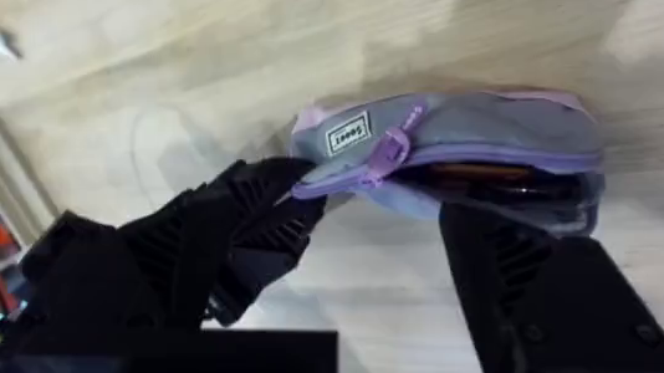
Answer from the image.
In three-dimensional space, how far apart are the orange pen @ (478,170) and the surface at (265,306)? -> About 336 mm
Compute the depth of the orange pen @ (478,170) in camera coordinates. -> About 292 mm
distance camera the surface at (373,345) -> About 492 mm
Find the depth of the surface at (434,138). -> About 269 mm
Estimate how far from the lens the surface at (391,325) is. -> About 469 mm
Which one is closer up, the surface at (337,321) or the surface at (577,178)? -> The surface at (577,178)
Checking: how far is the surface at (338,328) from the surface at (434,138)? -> About 303 mm
